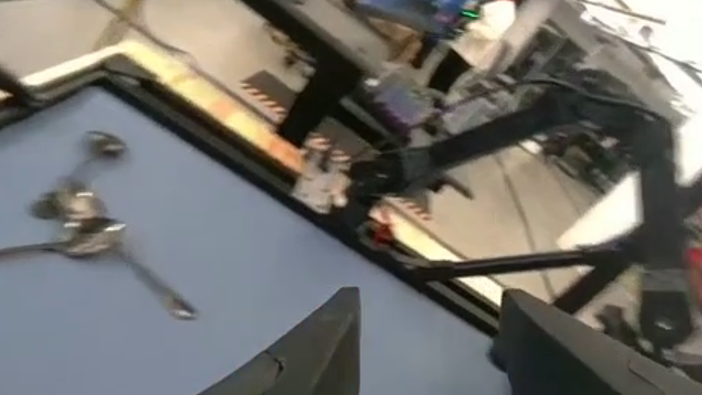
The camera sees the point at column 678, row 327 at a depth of 0.470 m.
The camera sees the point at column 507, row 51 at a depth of 4.532 m.
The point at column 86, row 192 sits 0.483 m from the camera.
